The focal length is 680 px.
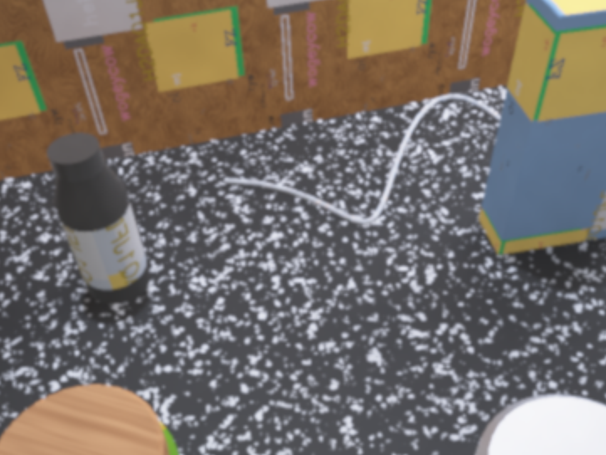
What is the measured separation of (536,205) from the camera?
0.45 m

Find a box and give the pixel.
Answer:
(588, 103)

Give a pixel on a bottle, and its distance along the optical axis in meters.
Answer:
[98,220], 0.410 meters

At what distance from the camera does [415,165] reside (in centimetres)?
56.0

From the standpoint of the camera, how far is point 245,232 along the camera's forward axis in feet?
1.67

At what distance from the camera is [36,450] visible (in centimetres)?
24.4

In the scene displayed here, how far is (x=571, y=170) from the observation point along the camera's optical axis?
1.440ft

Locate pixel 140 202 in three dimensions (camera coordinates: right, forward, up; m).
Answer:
(-0.128, 0.538, 0.019)

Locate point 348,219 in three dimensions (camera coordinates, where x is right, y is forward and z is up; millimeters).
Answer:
(34, 512, 5)

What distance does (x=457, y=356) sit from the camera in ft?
1.36

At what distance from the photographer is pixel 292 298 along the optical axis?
0.46m

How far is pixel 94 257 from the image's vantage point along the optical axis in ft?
1.41
